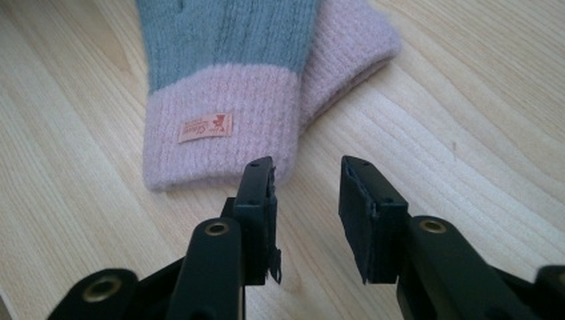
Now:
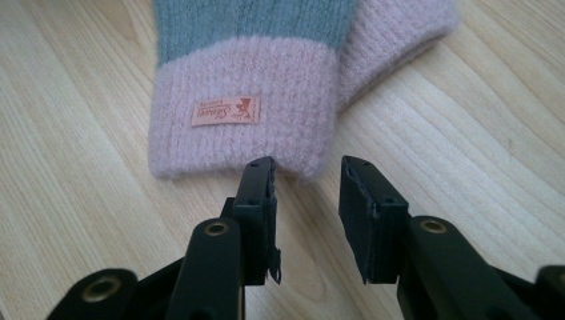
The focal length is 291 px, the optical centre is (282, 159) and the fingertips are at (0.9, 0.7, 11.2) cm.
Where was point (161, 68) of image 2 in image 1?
[153, 95]
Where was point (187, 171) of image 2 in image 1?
[175, 182]
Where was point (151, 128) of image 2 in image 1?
[144, 147]
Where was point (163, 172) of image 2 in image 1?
[155, 185]
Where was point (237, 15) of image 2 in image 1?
[214, 47]
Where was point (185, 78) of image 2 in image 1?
[173, 102]
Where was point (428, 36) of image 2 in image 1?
[377, 59]
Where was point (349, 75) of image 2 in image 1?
[312, 94]
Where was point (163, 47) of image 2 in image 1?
[153, 77]
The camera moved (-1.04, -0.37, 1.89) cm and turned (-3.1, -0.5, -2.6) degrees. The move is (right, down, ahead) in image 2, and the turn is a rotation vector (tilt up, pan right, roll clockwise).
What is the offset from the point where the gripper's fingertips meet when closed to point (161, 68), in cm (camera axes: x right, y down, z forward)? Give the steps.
Match in image 1: (153, 95)
Lens distortion: small
Corrected for the turn = (153, 95) rotated by (3.1, 0.5, 2.6) degrees = (158, 73)
Shift in y = 73 - 68 = 5 px, too small to triangulate
Depth ≈ 13.1 cm
Right of the camera = (x - centre x) × depth / focal length = (161 - 282) × 13.1 / 291 = -5.4 cm
Down from the camera = (y - centre y) × depth / focal length = (68 - 159) × 13.1 / 291 = -4.1 cm
Offset = (right, down, depth) - fingertips = (-5.4, -4.1, 13.1) - (0.9, 0.7, 11.2) = (-6.3, -4.8, 1.9) cm
If I closed now, would that point be between the fingertips? no
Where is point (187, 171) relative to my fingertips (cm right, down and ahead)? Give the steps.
Match in image 1: (175, 182)
Lens distortion: small
Corrected for the turn = (175, 182) rotated by (3.1, 0.5, 2.6) degrees = (178, 161)
Shift in y = 161 - 171 = -10 px
Pixels from centre = 161 - 159 = 2 px
Depth = (focal length × move down - pixels from centre × move ahead) / shift = (291 × (-0.37) - 2 × 1.89) / (-10) = (-107.67 - 3.78) / (-10) = -111.45 / (-10) = 11.1 cm
Right of the camera = (x - centre x) × depth / focal length = (187 - 282) × 11.1 / 291 = -3.6 cm
Down from the camera = (y - centre y) × depth / focal length = (171 - 159) × 11.1 / 291 = 0.5 cm
Offset = (right, down, depth) - fingertips = (-3.6, 0.5, 11.1) - (0.9, 0.7, 11.2) = (-4.5, -0.2, -0.1) cm
If I closed now, would that point be between the fingertips? maybe
